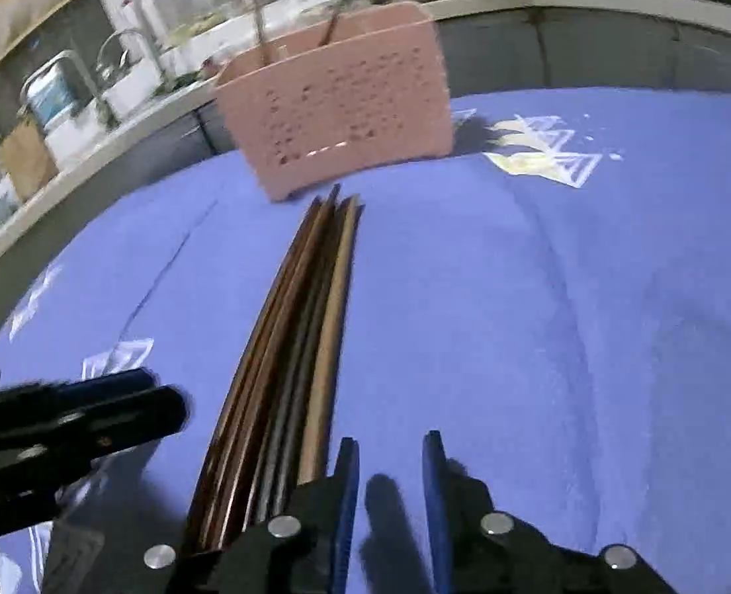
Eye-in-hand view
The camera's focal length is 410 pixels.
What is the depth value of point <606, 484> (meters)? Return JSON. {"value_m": 0.099}
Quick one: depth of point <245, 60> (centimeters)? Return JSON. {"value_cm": 30.4}
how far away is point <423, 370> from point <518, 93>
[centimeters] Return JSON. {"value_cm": 36.5}
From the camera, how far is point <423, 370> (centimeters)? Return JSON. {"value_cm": 15.5}
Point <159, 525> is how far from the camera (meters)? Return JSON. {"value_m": 0.139}
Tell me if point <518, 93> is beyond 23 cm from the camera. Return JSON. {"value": true}
